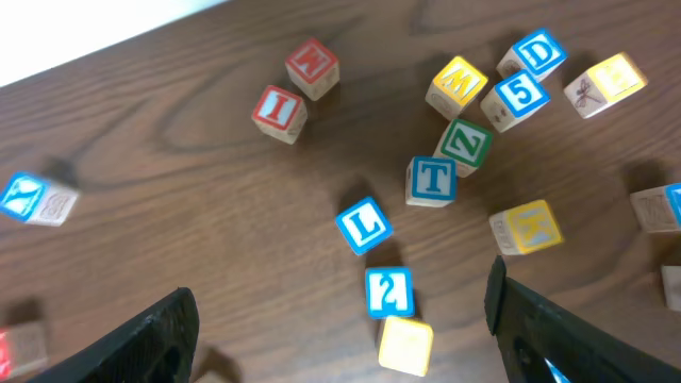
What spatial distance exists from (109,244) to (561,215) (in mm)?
356

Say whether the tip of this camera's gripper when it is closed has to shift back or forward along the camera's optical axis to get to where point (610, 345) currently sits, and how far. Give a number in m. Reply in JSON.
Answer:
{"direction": "back", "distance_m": 0.033}

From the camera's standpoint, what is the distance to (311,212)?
0.892 feet

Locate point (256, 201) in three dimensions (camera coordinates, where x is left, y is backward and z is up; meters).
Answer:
(0.064, -0.276, -0.009)

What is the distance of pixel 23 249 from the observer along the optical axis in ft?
0.91

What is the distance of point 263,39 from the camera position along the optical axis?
305 millimetres

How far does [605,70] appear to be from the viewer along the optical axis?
0.25m

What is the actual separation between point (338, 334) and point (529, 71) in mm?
240

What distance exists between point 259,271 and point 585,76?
28.5 cm

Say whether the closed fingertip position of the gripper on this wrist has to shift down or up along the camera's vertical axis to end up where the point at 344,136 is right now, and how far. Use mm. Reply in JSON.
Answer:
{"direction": "up", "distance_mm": 78}

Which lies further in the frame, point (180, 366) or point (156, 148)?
point (156, 148)

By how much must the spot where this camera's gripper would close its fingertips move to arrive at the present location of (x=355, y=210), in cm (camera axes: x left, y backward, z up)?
(-1.3, -14.4, 2.1)

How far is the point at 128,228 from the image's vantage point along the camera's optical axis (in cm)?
27.7

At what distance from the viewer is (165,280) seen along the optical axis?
0.877 feet

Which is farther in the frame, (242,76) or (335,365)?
(242,76)

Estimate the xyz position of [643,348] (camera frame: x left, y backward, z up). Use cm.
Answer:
(-21.4, -24.0, -11.1)

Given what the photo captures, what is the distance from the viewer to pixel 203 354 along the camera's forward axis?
0.26m

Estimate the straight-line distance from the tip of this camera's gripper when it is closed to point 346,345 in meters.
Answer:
0.17

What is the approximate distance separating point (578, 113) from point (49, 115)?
450 millimetres

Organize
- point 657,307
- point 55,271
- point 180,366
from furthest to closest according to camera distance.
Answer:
point 55,271 → point 657,307 → point 180,366

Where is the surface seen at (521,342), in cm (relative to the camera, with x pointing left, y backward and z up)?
(-4.2, -7.8, -3.5)

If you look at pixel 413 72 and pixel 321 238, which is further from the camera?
pixel 413 72

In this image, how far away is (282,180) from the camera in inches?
10.95

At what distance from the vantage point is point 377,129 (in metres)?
0.28

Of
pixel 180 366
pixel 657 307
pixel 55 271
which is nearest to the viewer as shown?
pixel 180 366

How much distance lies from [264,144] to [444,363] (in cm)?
21.5

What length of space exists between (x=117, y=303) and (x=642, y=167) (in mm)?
421
